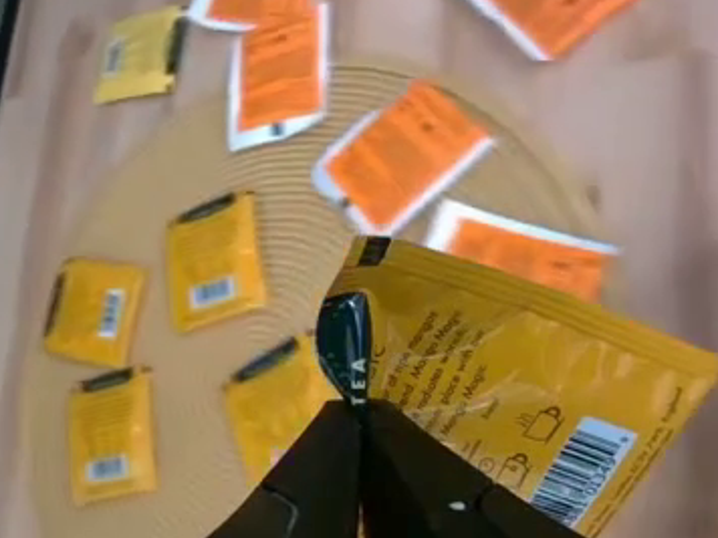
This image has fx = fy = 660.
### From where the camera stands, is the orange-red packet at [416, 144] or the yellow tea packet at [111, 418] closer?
the orange-red packet

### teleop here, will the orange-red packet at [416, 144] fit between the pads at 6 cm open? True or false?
false

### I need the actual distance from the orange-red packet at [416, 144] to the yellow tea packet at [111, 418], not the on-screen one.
I'd say 9.4 in.

